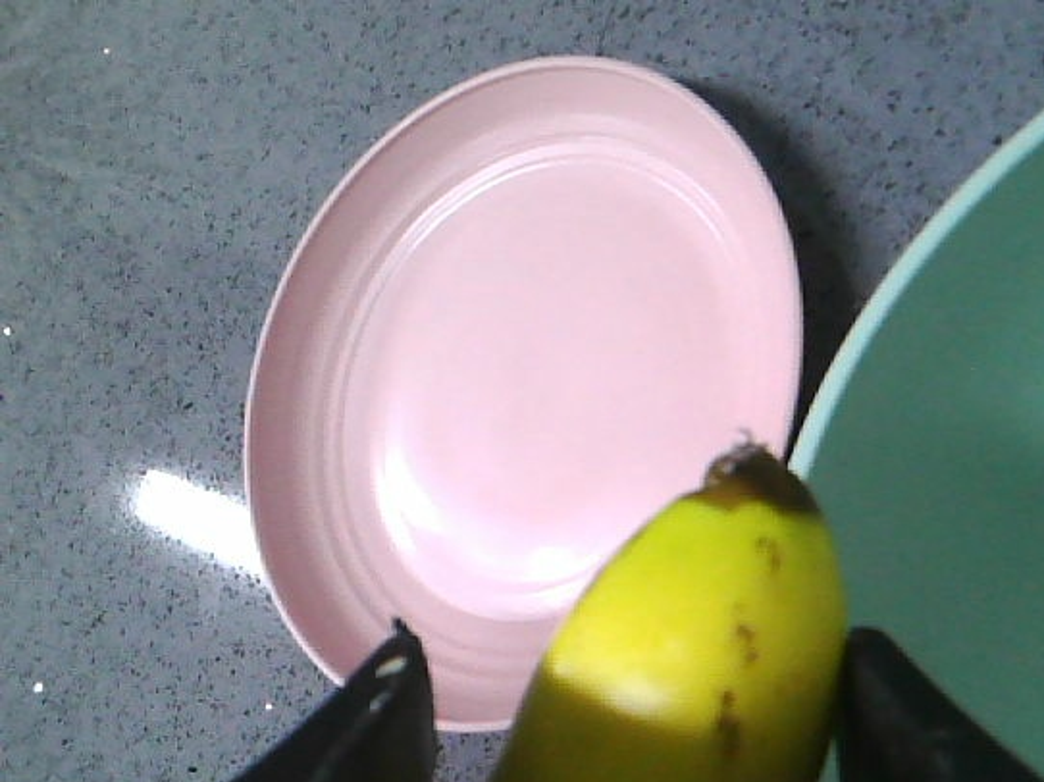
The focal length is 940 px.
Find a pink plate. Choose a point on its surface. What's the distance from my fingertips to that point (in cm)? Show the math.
Where the fingertips would meet: pixel (629, 698), depth ≈ 11.7 cm
Pink plate: pixel (536, 309), depth ≈ 29.5 cm
Forward = object depth − fingertip depth = 29.5 − 11.7 = 17.8 cm
Right of the fingertips ≈ -2.8 cm
Down from the fingertips ≈ -7.3 cm
Distance = √(forward² + right² + down²) = √(17.8² + (-2.8)² + (-7.3)²) = 19.4 cm
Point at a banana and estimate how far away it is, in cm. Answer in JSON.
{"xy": [652, 781], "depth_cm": 9.4}
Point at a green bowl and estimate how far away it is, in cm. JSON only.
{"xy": [1016, 442], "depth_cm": 17.1}
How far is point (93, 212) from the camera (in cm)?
44.6
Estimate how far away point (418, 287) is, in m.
0.323
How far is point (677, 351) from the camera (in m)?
0.262
